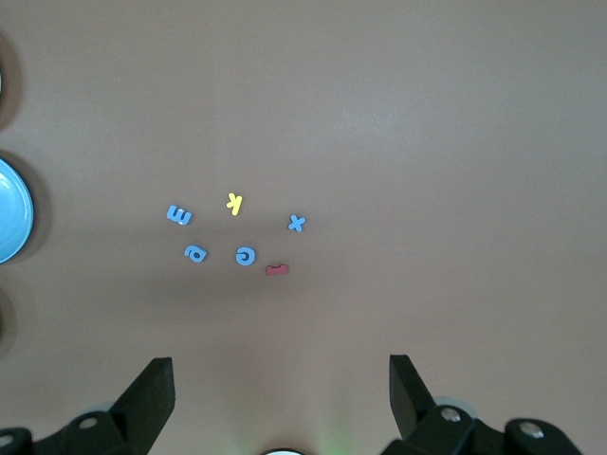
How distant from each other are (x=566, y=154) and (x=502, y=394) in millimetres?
443

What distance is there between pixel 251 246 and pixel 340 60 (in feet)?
1.098

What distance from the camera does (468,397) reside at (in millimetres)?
677

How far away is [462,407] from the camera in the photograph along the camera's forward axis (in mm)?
681

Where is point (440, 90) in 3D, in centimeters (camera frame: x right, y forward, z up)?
(21.5, 58.2, 22.1)

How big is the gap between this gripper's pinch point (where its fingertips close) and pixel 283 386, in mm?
560

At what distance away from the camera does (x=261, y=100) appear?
1.918 feet

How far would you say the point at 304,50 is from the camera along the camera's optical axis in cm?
57.2

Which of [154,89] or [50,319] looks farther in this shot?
[50,319]

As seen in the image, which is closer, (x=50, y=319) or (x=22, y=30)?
(x=22, y=30)

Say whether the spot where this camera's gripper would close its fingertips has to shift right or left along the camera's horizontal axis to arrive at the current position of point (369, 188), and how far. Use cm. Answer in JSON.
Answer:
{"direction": "right", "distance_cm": 11.7}

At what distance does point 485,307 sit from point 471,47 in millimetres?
434

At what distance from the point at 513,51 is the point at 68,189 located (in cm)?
75.5

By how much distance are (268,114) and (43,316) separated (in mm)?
536

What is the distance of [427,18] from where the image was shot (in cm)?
56.3

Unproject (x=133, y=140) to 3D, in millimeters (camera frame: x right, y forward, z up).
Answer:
(-281, 596, 144)

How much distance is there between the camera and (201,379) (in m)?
0.671

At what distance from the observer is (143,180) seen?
60.7 centimetres

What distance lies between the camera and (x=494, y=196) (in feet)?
2.008

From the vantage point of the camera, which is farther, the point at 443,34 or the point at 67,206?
the point at 67,206

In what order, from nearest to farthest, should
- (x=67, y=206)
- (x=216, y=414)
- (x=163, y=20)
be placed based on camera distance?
1. (x=163, y=20)
2. (x=67, y=206)
3. (x=216, y=414)

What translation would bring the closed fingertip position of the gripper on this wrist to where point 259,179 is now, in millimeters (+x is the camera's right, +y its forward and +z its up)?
(-65, 443, 141)

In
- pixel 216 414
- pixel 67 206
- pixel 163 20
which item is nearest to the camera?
pixel 163 20

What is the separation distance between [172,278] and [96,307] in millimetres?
150

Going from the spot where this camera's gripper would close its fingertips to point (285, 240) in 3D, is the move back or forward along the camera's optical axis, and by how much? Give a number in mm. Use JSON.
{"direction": "forward", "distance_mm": 461}

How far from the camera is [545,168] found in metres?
0.603

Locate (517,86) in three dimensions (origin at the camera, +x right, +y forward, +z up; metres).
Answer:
(0.339, 0.581, 0.228)
